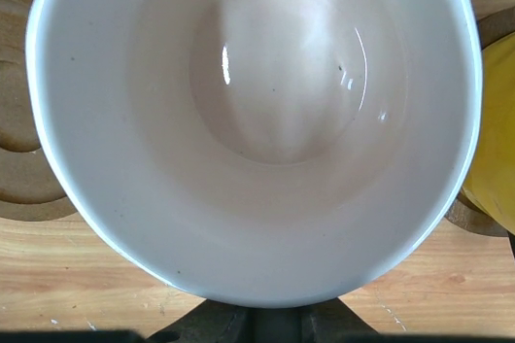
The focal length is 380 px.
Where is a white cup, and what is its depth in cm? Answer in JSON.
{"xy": [264, 144], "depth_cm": 14.3}
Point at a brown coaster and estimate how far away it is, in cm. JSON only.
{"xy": [504, 22], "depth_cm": 16.5}
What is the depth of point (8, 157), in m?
0.180
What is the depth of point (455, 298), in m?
0.222
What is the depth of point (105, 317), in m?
0.220
